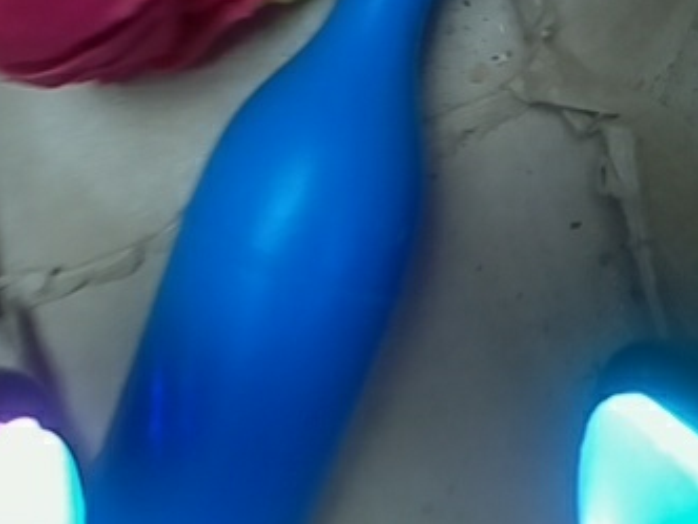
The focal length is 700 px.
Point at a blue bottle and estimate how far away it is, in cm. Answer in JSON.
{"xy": [284, 272], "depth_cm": 9.3}
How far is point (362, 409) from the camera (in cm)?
12.1
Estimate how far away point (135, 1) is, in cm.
9.1
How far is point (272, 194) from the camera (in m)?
0.09
